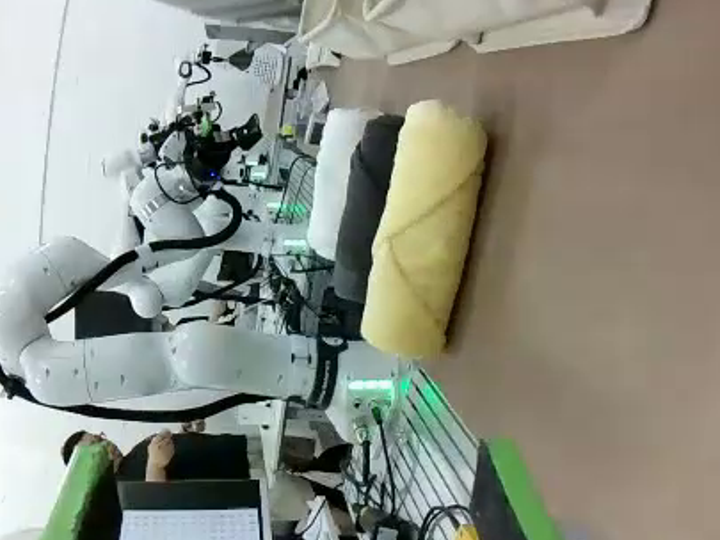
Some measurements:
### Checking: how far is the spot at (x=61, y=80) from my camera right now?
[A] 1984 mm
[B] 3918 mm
B

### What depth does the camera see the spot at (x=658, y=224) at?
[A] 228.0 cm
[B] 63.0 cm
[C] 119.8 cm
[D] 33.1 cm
D

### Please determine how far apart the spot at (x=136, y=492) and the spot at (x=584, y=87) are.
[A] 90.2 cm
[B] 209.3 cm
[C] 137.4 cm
C

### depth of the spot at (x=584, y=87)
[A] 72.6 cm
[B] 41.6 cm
B

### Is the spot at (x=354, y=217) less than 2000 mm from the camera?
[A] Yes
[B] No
A

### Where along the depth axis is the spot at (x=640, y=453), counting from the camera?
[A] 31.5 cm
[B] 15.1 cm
A

